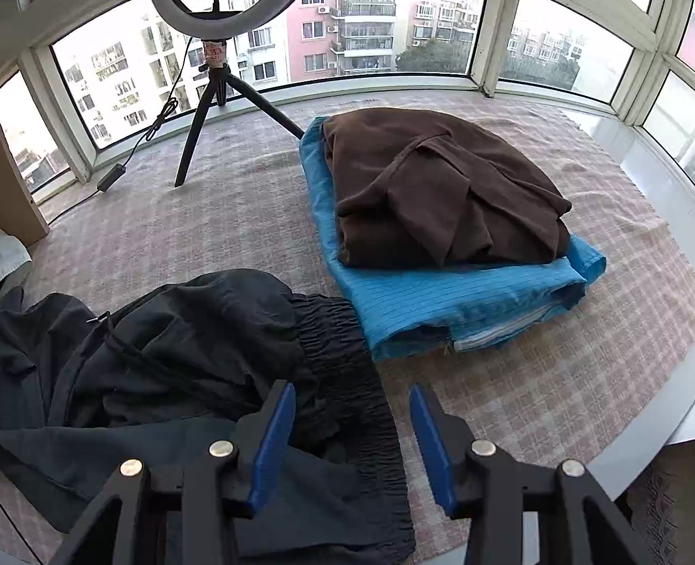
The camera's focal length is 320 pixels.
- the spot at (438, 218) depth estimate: 9.0 in
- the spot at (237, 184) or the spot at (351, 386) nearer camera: the spot at (351, 386)
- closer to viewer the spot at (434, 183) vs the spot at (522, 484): the spot at (522, 484)
